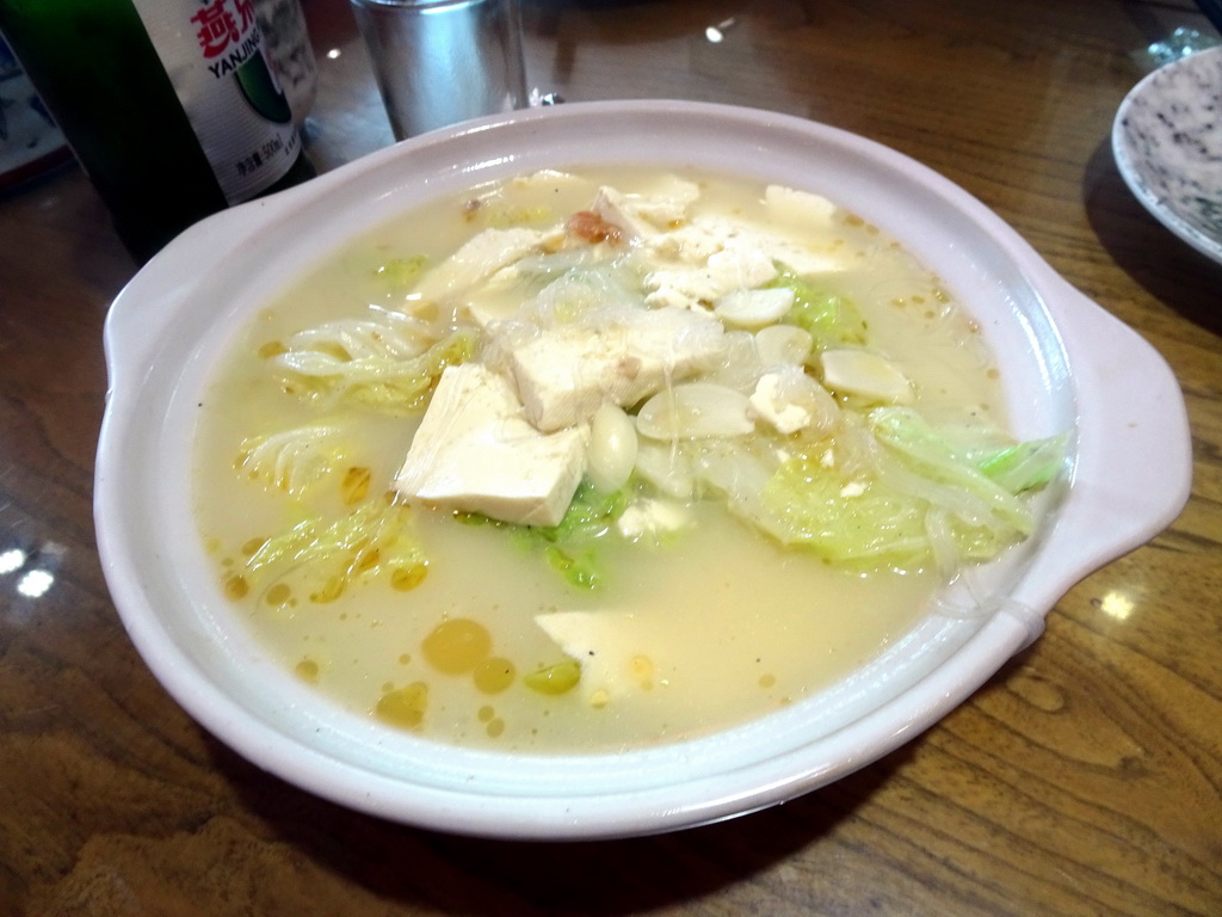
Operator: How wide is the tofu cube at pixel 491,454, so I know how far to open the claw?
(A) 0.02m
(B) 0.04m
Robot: (B) 0.04m
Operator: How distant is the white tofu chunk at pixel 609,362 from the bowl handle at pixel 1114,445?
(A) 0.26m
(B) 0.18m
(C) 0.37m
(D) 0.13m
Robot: (D) 0.13m
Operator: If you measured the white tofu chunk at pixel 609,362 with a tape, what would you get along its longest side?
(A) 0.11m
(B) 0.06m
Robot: (B) 0.06m
